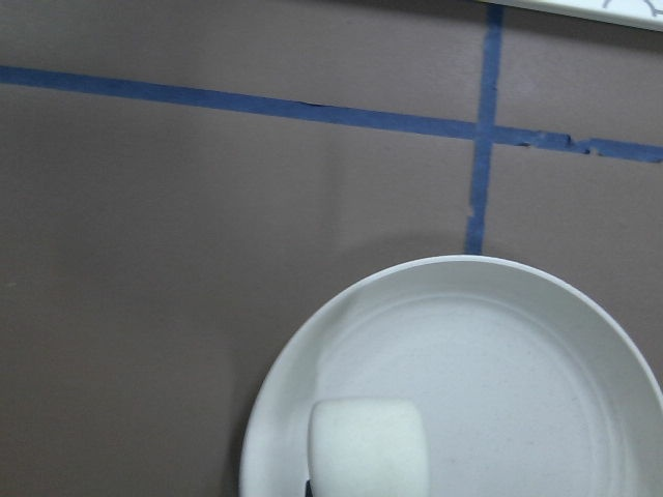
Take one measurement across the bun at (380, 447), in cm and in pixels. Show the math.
True span: about 3.5 cm
Edges: (308, 447), (427, 447)
Span in the image = 427 - 308 = 119 px
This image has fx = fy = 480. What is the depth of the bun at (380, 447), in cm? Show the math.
Depth = focal length * true span / span in the image = 480 * 3.5 / 119 = 14.1 cm
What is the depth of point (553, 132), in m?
0.258
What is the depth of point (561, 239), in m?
0.252
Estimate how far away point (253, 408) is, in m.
0.237
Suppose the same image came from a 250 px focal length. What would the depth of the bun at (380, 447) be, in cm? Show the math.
Depth = focal length * true span / span in the image = 250 * 3.5 / 119 = 7.4 cm
